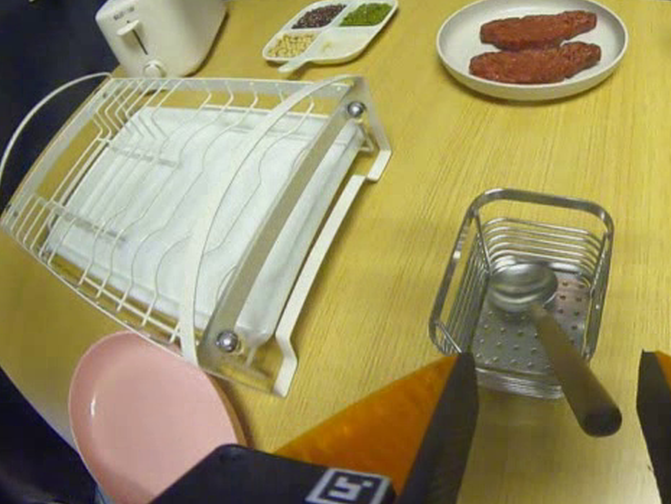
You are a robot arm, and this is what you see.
Operator: Is the dish rack at (188, 211) in excess of 30 inches from the lens?
Options: No | Yes
Robot: No
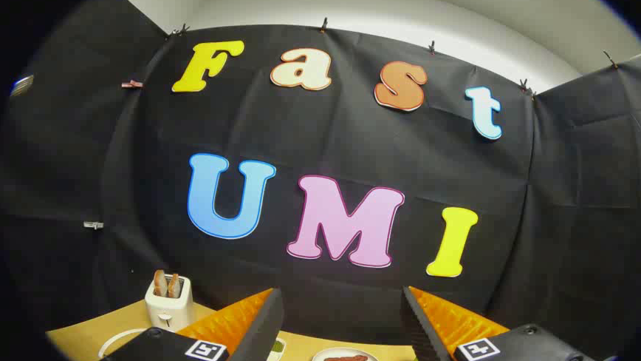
Operator: Is the point at (481, 169) in excess of 13 inches from the lens?
Options: Yes | No
Robot: Yes
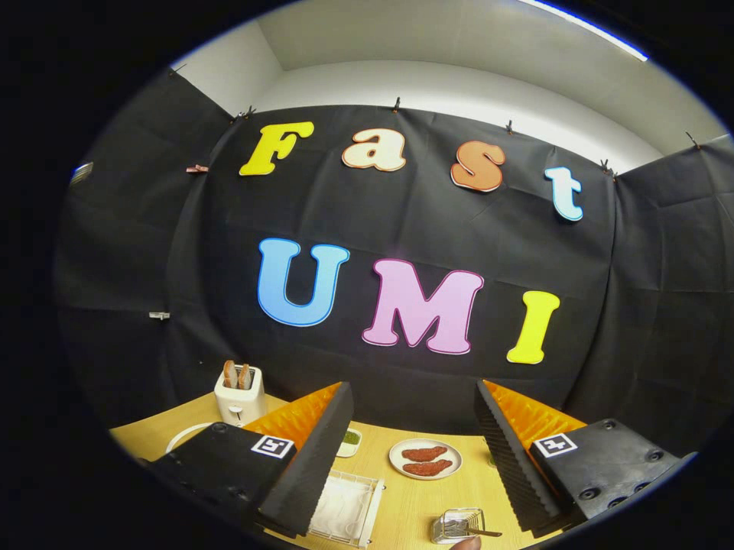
Operator: Is the point at (414, 317) in excess of 20 inches from the lens?
Options: Yes | No
Robot: Yes
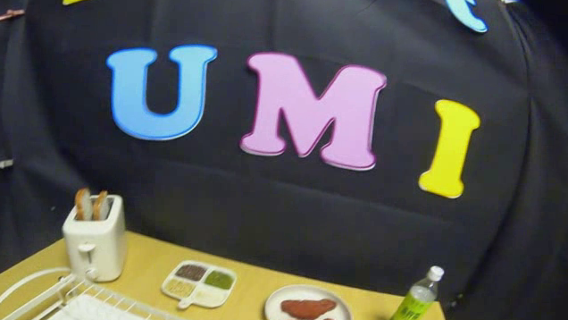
Operator: Is the point at (425, 133) in excess of 13 inches from the lens?
Options: Yes | No
Robot: Yes
